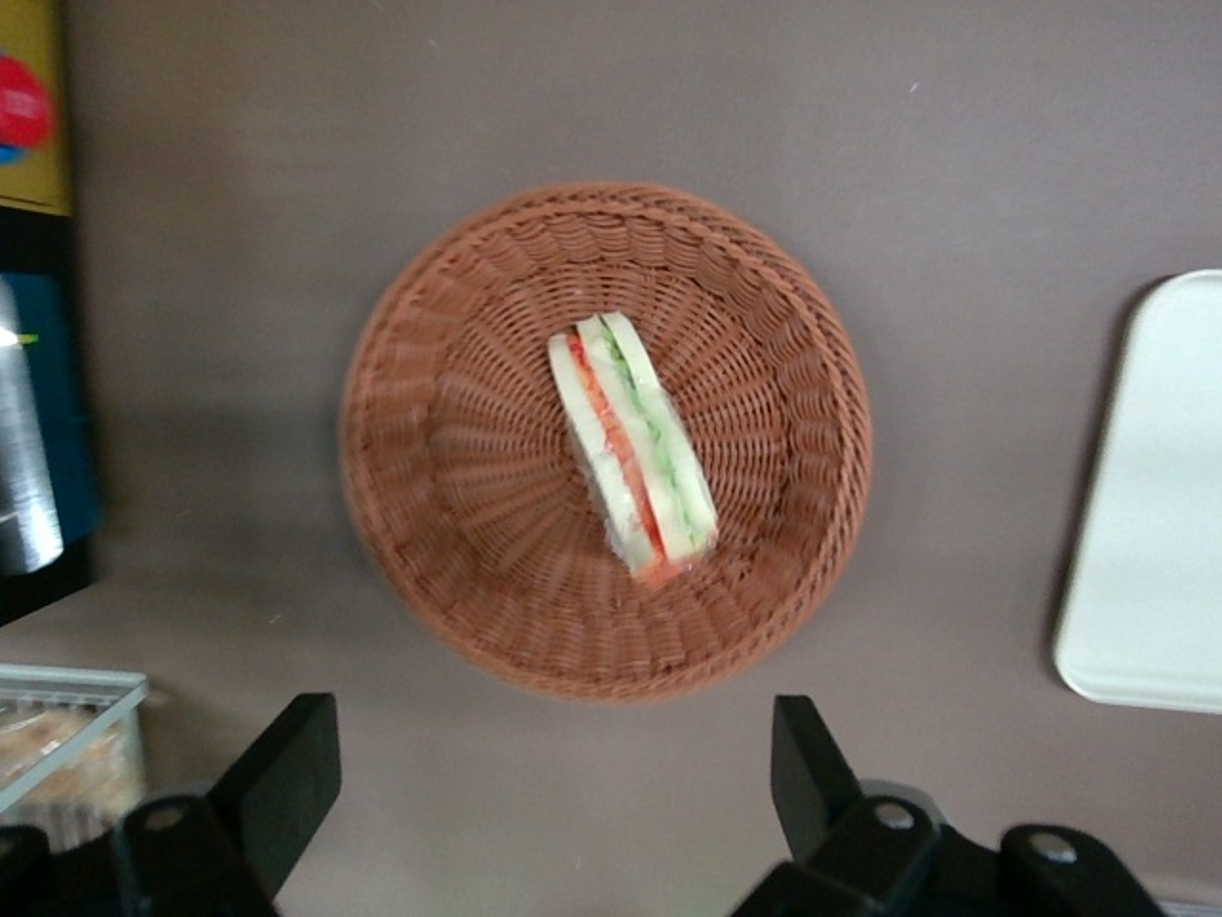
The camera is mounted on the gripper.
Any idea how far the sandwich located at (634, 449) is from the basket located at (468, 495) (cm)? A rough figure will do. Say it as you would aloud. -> Fifteen centimetres
